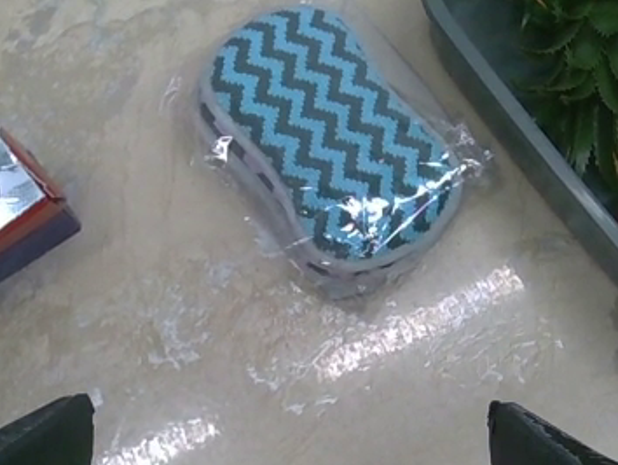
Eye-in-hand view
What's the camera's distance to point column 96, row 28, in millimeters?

430

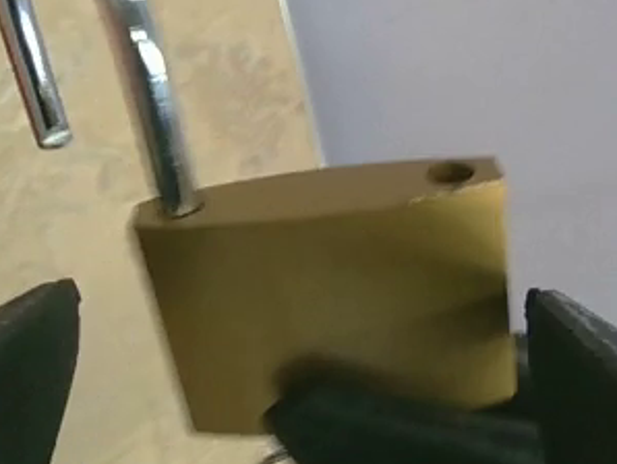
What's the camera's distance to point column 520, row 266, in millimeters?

635

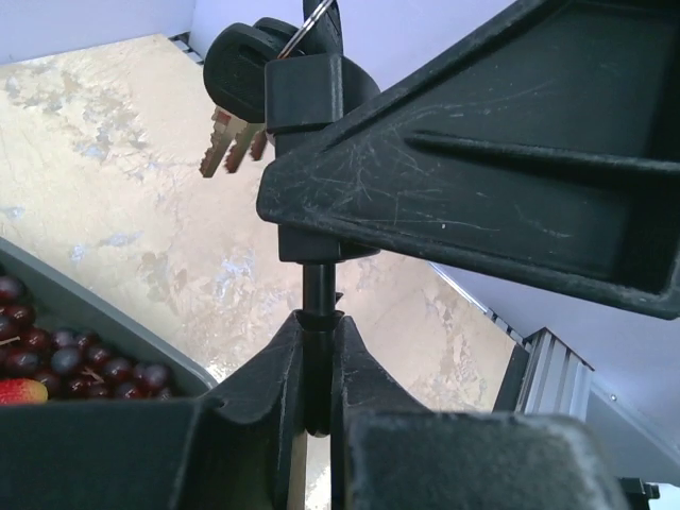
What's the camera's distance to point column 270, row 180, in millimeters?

92

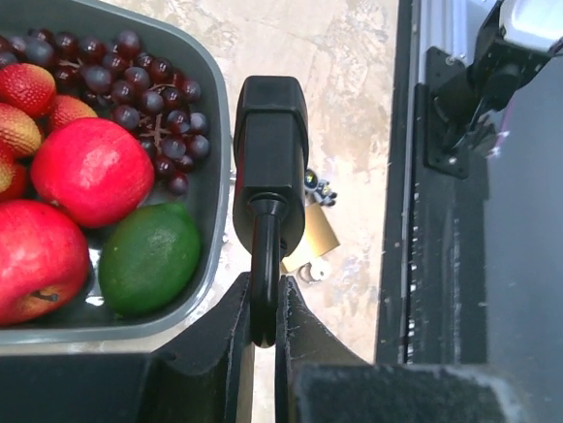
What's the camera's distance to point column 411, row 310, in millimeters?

410

